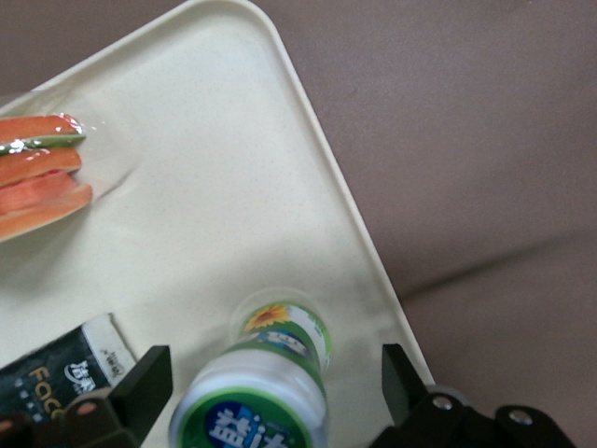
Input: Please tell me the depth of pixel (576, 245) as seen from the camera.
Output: About 0.179 meters
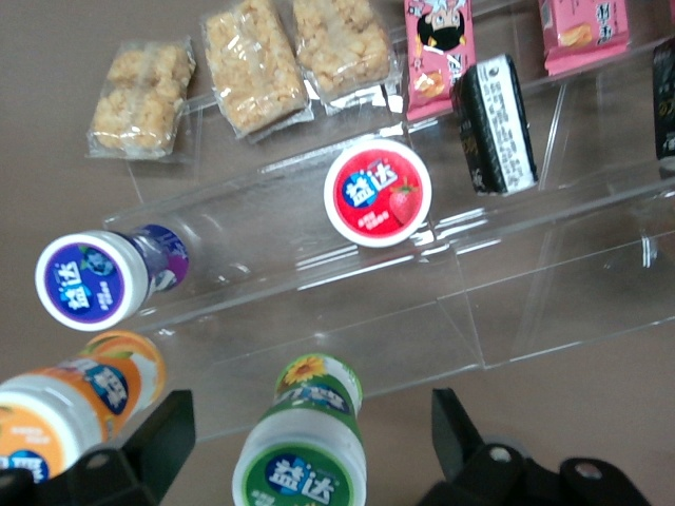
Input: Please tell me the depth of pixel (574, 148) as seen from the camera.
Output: About 0.359 meters
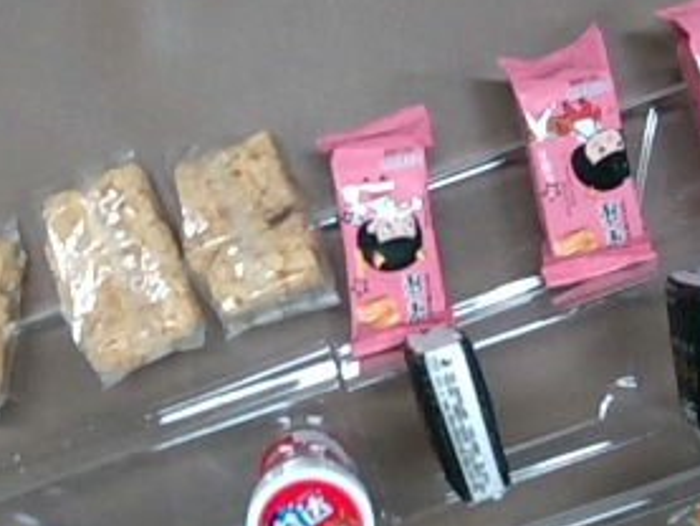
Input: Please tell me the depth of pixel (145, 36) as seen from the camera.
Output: About 0.564 meters
